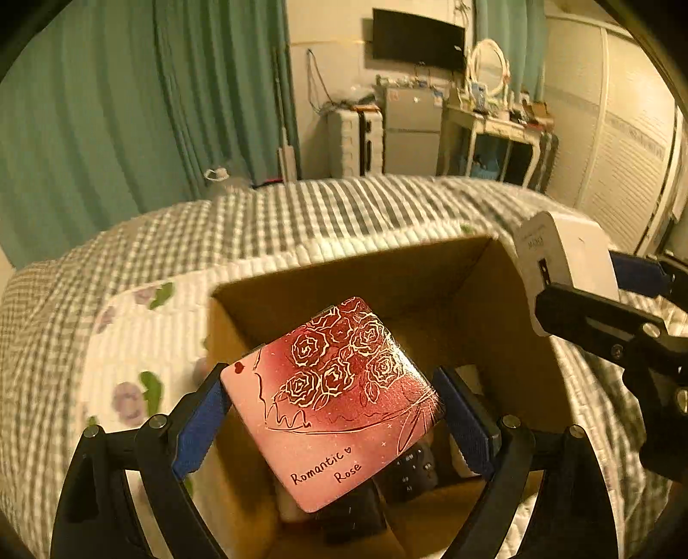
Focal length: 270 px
What is the depth value of the spot @ (x=331, y=400)? Answer: About 8.3 centimeters
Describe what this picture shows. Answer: A gripper holds a pink, rose-decorated square item over an open cardboard box on a bed, with green curtains, a small fridge and a dressing table in the room behind.
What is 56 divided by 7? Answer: It's 8.
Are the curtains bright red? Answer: No, they are green.
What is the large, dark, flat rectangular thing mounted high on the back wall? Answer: It looks like a flat-screen television.
